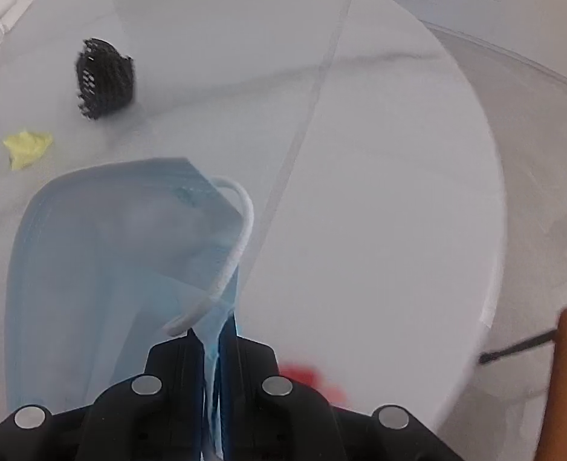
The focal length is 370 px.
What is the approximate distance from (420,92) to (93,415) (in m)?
0.50

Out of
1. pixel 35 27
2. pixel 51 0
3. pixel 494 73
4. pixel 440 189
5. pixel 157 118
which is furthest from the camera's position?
pixel 494 73

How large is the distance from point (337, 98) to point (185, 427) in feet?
1.42

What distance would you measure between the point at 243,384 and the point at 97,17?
2.444 feet

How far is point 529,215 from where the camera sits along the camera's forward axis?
4.154 ft

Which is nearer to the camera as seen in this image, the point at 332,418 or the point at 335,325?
the point at 332,418

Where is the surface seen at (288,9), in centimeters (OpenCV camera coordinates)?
(2.3, -37.2, 55.7)

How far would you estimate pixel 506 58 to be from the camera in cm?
179.1

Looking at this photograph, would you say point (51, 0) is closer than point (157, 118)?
No

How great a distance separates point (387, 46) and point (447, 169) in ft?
0.79

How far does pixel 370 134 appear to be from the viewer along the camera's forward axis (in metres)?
0.41

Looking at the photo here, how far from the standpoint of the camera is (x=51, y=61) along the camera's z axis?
50.1cm

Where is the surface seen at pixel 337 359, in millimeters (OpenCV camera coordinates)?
(47, 104, 289)

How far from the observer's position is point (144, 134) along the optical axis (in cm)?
40.6

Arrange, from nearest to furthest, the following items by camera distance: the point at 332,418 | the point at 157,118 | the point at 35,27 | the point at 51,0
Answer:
the point at 332,418, the point at 157,118, the point at 35,27, the point at 51,0

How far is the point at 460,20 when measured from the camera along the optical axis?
1763mm

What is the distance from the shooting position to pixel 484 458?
0.85m

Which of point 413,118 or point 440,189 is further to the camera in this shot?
point 413,118

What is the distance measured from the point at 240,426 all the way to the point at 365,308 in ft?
0.83

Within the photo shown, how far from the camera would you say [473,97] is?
17.93 inches

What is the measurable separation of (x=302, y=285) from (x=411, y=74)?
13.64 inches

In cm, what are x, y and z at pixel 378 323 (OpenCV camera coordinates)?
(8.3, 7.8, 30.4)

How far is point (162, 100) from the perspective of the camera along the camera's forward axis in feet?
1.43
